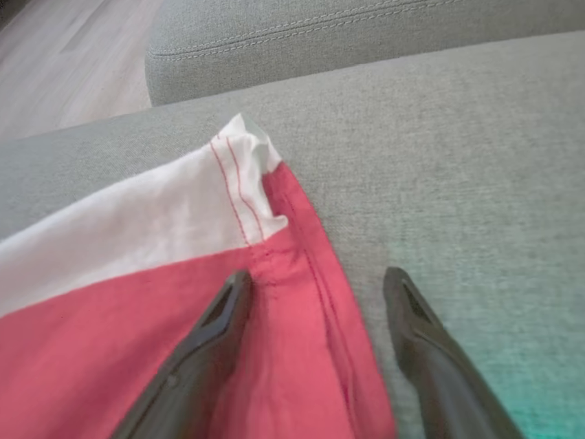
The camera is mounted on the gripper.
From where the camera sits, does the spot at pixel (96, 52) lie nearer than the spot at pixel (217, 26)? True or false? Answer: false
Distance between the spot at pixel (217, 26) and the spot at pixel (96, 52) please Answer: around 1281 millimetres
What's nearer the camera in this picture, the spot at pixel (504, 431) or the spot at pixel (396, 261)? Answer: the spot at pixel (504, 431)
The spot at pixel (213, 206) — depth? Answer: around 106 millimetres
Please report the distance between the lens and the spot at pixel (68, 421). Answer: around 80 millimetres
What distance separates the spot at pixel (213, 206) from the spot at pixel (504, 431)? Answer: around 91 millimetres
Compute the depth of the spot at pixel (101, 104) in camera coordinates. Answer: around 1085 millimetres
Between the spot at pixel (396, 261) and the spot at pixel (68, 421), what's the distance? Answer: around 95 millimetres
